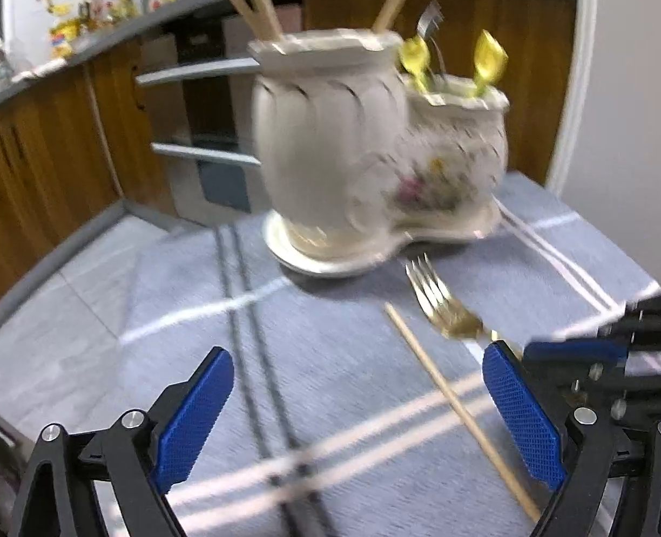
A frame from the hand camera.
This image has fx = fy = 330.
i need the depth for pixel (x=344, y=4)
Round it. About 41 centimeters
i need the depth for pixel (x=238, y=529)
Round it. About 11 centimeters
i need the depth for pixel (x=419, y=381)
Round it. About 17 centimeters
i need the depth for pixel (x=440, y=269)
Round it. About 23 centimeters
